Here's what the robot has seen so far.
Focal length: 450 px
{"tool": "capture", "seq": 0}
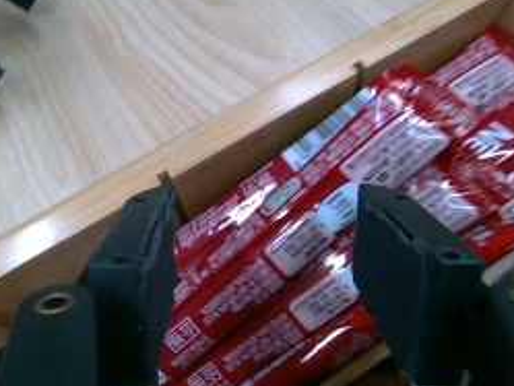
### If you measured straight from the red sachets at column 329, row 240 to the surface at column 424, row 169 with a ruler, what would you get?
The red sachets at column 329, row 240 and the surface at column 424, row 169 are 3.2 centimeters apart.

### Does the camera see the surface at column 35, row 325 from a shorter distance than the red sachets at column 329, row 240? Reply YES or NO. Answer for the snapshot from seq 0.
YES

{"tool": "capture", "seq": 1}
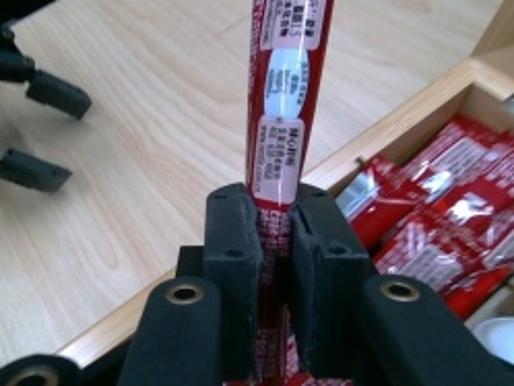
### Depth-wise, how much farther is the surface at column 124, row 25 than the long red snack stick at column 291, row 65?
The depth of the surface at column 124, row 25 exceeds that of the long red snack stick at column 291, row 65 by 28.2 centimeters.

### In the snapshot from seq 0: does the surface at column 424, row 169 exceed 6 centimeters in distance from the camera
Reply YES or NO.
YES

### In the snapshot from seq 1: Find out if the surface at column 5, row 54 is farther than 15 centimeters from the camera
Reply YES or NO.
YES

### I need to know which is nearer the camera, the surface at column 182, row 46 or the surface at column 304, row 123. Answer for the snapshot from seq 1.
The nearer to the camera, of the surface at column 182, row 46 and the surface at column 304, row 123, is the surface at column 304, row 123.

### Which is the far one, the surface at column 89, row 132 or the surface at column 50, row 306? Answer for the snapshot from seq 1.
As for the surface at column 89, row 132 and the surface at column 50, row 306, the farther away is the surface at column 89, row 132.

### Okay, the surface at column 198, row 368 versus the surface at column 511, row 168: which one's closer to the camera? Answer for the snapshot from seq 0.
Between the surface at column 198, row 368 and the surface at column 511, row 168, the one closer to the camera is the surface at column 198, row 368.

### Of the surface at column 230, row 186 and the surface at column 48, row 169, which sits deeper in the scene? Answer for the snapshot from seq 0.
Seen from the camera, of the surface at column 230, row 186 and the surface at column 48, row 169 the further one is the surface at column 48, row 169.

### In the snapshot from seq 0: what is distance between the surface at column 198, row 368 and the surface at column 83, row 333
The Euclidean distance from the surface at column 198, row 368 to the surface at column 83, row 333 measures 7.3 centimeters.

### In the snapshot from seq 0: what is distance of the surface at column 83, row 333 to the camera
The z-distance from the camera to the surface at column 83, row 333 is 5.7 centimeters.

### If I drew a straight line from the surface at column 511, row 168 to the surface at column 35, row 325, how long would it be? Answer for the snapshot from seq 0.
The straight-line distance between the surface at column 511, row 168 and the surface at column 35, row 325 is 14.2 centimeters.

